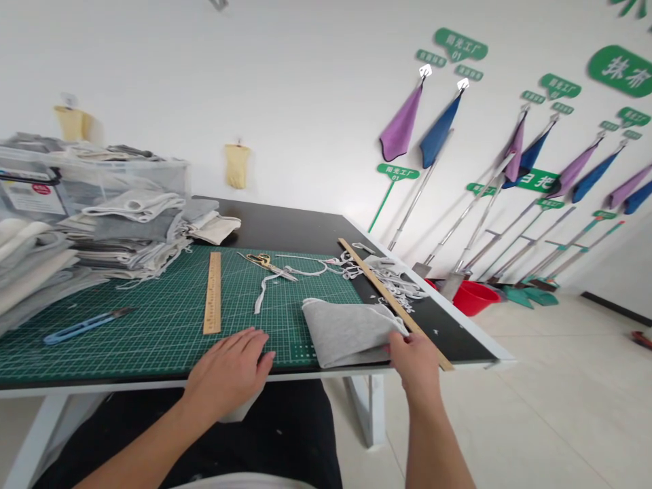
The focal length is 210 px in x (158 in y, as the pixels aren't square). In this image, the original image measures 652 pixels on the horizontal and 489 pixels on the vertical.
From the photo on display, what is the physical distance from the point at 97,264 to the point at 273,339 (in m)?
0.427

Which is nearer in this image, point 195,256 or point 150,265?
point 150,265

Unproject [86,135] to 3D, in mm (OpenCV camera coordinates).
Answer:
(-1189, -720, 971)

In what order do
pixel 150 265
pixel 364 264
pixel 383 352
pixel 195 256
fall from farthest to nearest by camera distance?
pixel 364 264
pixel 195 256
pixel 150 265
pixel 383 352

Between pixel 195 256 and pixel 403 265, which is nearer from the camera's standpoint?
pixel 195 256

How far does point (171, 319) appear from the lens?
0.368 metres

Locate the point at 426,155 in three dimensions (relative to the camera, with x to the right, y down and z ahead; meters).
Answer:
(0.646, -0.768, 1.371)

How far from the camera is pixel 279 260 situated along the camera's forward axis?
66.2cm

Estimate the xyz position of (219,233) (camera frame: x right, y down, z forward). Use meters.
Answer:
(-0.357, -0.048, 0.683)

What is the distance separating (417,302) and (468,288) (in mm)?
1617

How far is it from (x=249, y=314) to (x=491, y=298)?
2.105 meters

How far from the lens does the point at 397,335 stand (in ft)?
1.195

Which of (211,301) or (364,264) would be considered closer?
(211,301)

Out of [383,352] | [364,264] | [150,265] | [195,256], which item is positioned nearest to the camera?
[383,352]

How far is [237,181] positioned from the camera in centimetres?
125.7

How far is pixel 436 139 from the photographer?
4.338 ft

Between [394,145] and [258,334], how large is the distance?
1431 mm

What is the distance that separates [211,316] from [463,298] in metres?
2.103

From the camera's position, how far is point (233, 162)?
119.5cm

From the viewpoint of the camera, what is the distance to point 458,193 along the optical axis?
5.442ft

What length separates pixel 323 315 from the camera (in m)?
0.403

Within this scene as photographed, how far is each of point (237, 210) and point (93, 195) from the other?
83.3 centimetres

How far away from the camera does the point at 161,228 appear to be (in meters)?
0.444
